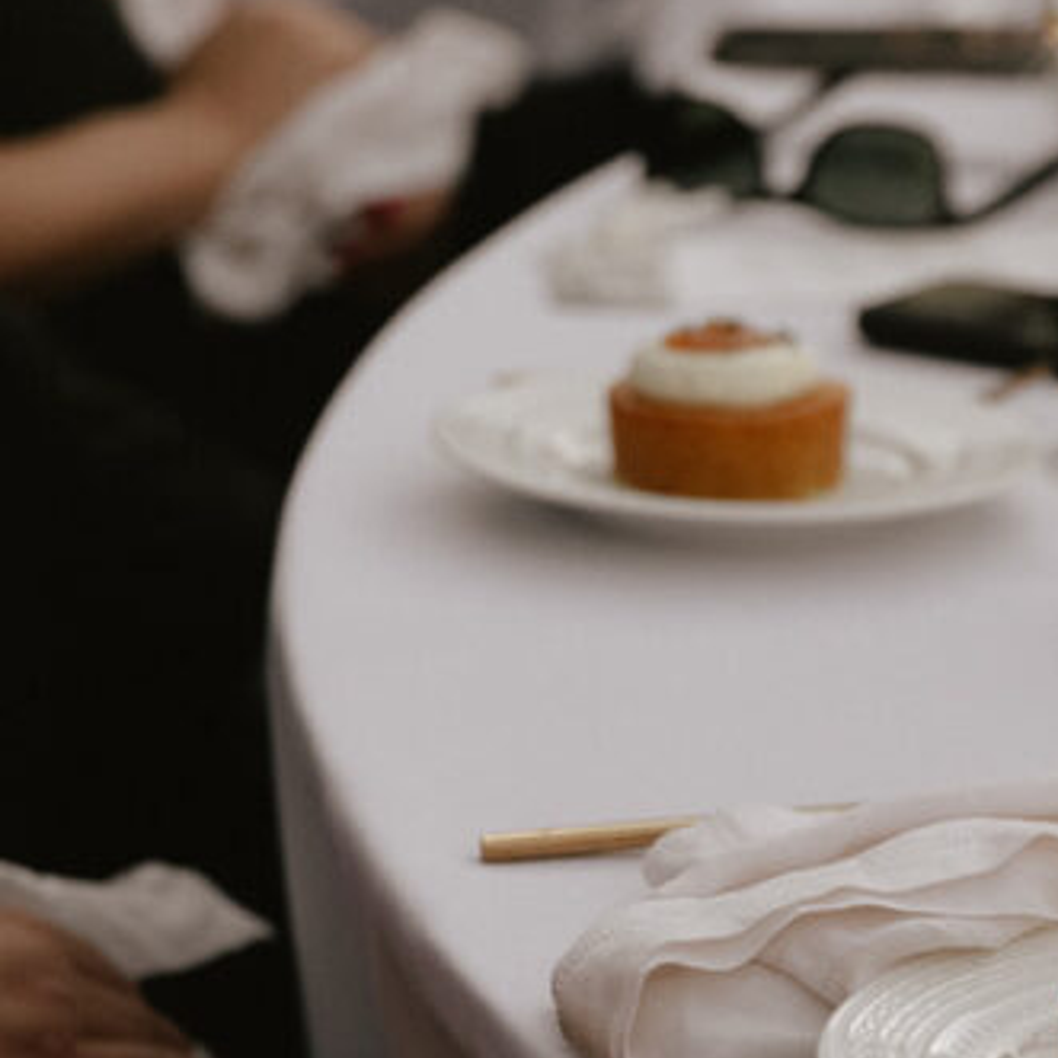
Operator: Camera-to-black sunglasses on table at (832, 164) range?
Robot: Approx. 1.95 meters
Operator: Which of these two is further from the camera: the point at (567, 276), the point at (848, 538)?
Robot: The point at (567, 276)
Operator: Along the viewing direction, how far away is the point at (295, 151)?
Robot: Approx. 2.49 meters
Operator: Depth to the point at (800, 979), please.
Robot: Approx. 1.20 meters
Operator: Can you measure the point at (800, 979) to the black sunglasses on table at (832, 164)?
Robot: Approx. 0.79 meters
